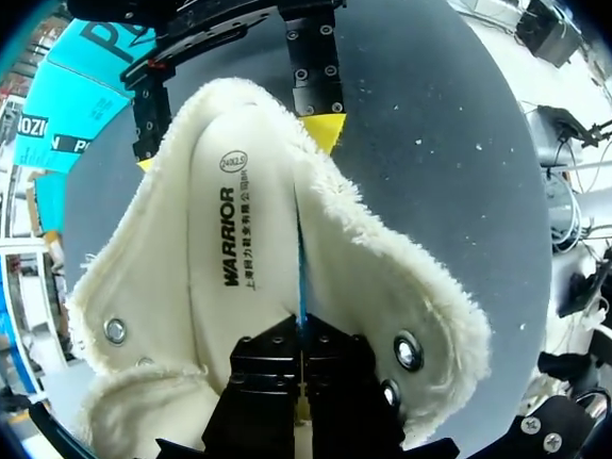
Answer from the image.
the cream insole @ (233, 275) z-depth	0.102 m.
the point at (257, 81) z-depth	0.134 m.
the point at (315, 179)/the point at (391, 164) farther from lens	The point at (391, 164).
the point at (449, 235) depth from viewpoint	0.109 m.
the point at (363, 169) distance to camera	0.120 m.
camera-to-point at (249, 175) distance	0.103 m.
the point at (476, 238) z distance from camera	0.106 m.
